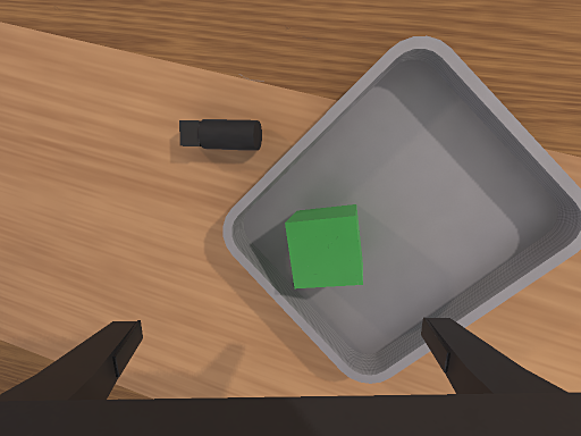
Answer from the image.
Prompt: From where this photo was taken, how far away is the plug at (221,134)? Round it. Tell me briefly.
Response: It's about 8 inches away.

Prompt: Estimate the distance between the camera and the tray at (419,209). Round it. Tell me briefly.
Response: The depth is 8 inches.

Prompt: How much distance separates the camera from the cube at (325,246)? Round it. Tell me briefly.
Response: 7 inches from the camera.

